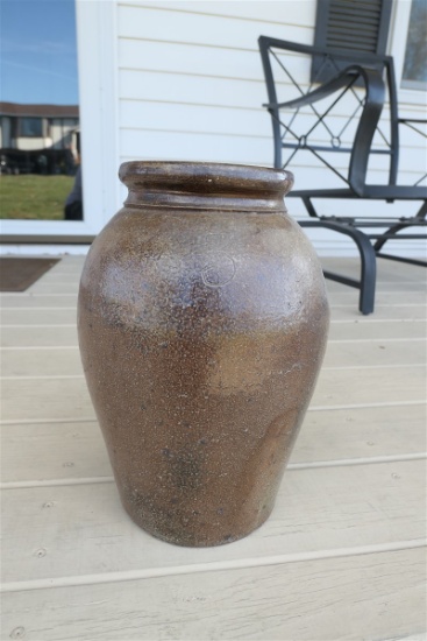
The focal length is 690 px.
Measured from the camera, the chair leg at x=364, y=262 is 2.08m away.
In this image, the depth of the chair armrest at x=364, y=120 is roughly 2.01m.
